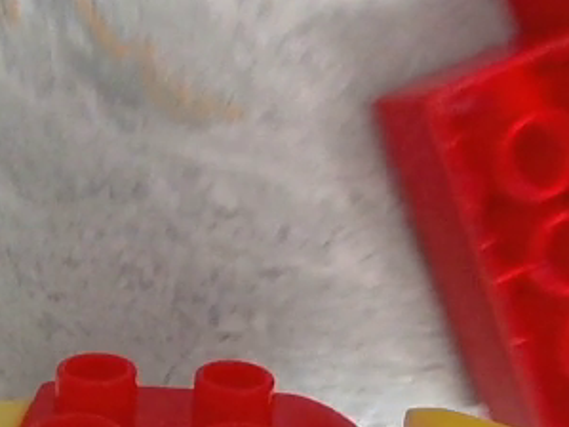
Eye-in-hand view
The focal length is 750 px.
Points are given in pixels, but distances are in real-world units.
The segment joining the spot at pixel 170,321 and the spot at pixel 549,223 has a length of 6 centimetres.
Given the spot at pixel 457,370 and the spot at pixel 63,60, the farther one from the lens is the spot at pixel 457,370.
From where the picture was taken, the spot at pixel 212,142 is about 12 centimetres away.
As the crow flies, the spot at pixel 457,370 to the spot at pixel 212,142 is 6 centimetres.
Measured from the camera, the spot at pixel 149,275 is 12 centimetres away.
A straight line from the spot at pixel 149,275 to the spot at pixel 444,254 would be 5 centimetres long.
From where the picture was taken, the spot at pixel 444,254 is about 13 centimetres away.
The image puts the spot at pixel 170,321 at a depth of 12 centimetres.
